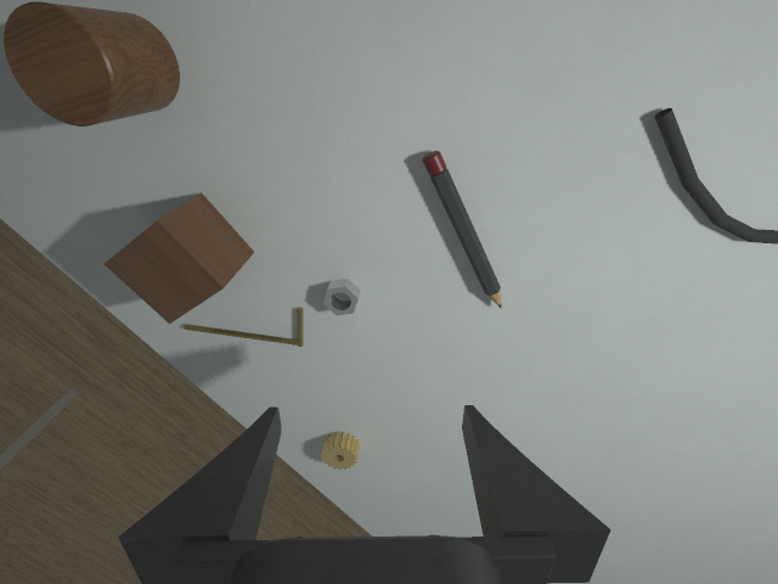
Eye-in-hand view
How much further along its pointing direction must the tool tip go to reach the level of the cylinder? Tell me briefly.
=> About 5cm, forward only.
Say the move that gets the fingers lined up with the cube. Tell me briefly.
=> You'd go 9cm left and 5cm up.
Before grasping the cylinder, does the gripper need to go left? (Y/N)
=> Y.
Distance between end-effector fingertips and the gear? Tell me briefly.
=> Distance is 16cm.
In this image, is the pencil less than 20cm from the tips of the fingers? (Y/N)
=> Y.
